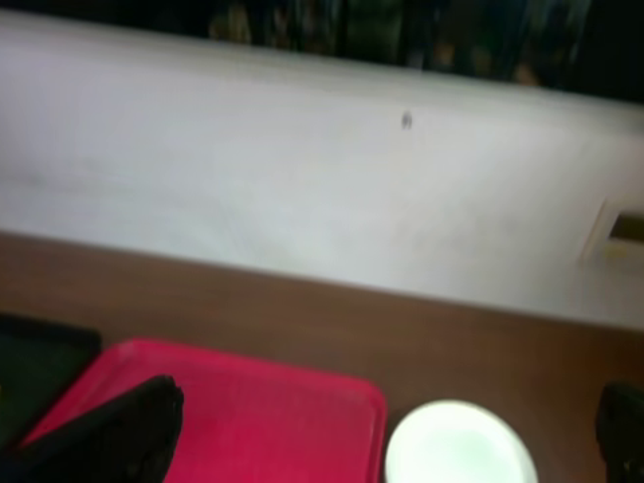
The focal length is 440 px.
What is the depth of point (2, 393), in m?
0.56
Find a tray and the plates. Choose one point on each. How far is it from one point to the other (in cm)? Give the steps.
Tray: pixel (271, 416), depth ≈ 58.8 cm
Plates: pixel (458, 447), depth ≈ 58.2 cm
Difference across the image ≈ 25.5 cm
Depth difference = 58.8 - 58.2 = 0.6 cm
Straight-line distance = sqrt(difference across the image^2 + depth difference^2) = sqrt(25.5^2 + 0.6^2) = 25.5 cm
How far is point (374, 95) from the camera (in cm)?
65.9
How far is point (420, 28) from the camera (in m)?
0.65
